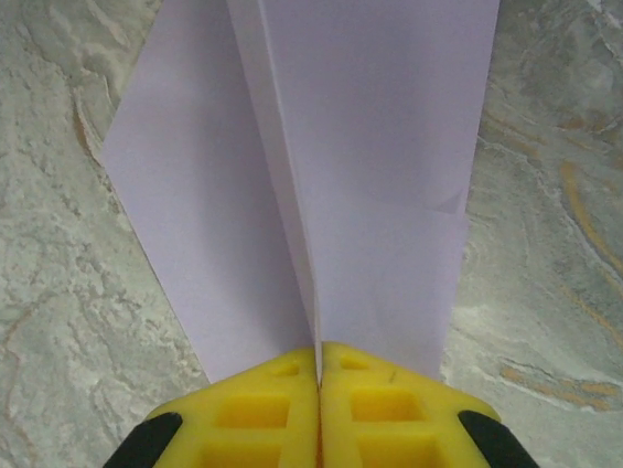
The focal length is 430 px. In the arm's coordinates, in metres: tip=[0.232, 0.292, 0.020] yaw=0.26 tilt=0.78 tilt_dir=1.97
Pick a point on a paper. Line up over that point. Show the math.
Paper: pixel (380, 137)
Spot straight below the gripper: (323, 366)
Offset right in the picture ≈ 0.017 m
Offset up in the picture ≈ 0.055 m
Picture right, in the arm's axes = (cos(yaw), sin(yaw)) = (cos(0.26), sin(0.26)) = (0.966, 0.257)
Picture up, in the arm's axes = (-sin(yaw), cos(yaw)) = (-0.257, 0.966)
Move = offset right × picture right + offset up × picture up = 0.017 × (0.966, 0.257) + 0.055 × (-0.257, 0.966) = (0.002, 0.057) m
Goal = tip + move = (0.232, 0.292) + (0.002, 0.057) = (0.234, 0.349) m
Length of the move = √(0.002² + 0.057²) = 0.057 m
Lined up to begin with (within 0.02 m)? 0.057 ≥ 0.02, so no
